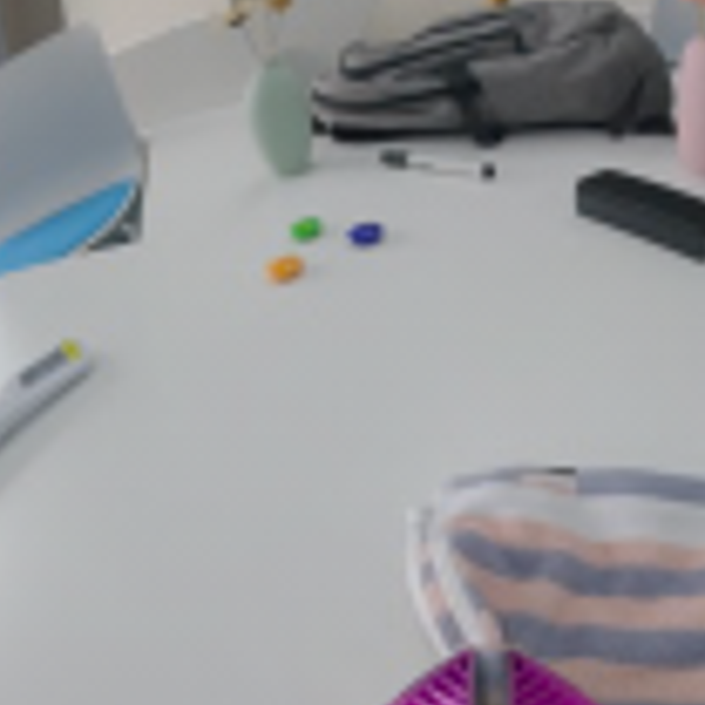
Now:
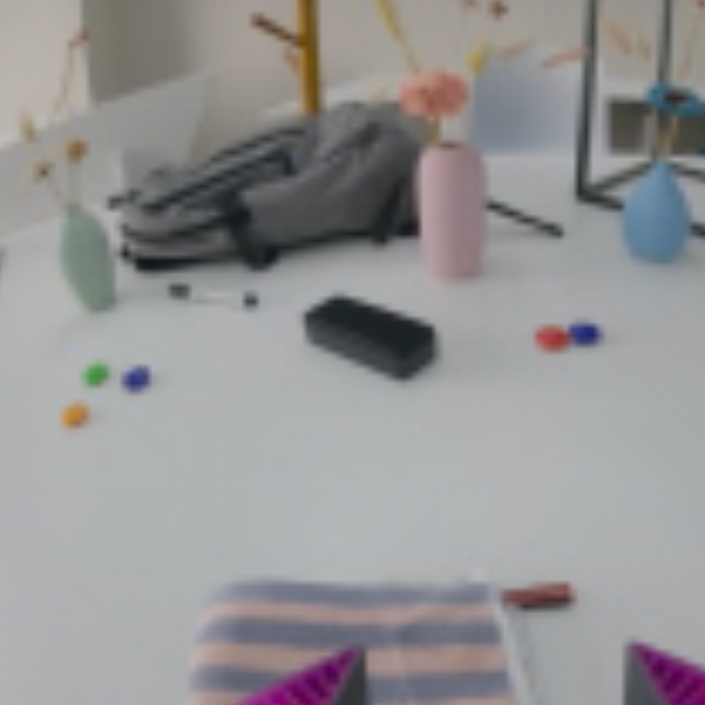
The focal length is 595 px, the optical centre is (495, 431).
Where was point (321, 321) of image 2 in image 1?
[602, 192]
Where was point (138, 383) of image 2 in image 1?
[367, 239]
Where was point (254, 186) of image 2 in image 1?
[483, 59]
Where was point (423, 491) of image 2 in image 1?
out of view
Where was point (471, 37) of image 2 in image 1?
out of view
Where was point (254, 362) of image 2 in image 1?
[514, 228]
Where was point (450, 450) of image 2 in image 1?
out of view
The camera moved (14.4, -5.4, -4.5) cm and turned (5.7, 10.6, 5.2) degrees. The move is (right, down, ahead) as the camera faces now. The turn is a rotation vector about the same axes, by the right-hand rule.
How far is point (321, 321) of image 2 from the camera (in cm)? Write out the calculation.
In image 1: (602, 192)
Lens distortion: too large to triangulate
Depth by eye ≈ 53.4 cm
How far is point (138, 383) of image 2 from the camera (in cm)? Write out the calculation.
In image 1: (367, 239)
Lens distortion: too large to triangulate
Depth by eye ≈ 50.1 cm
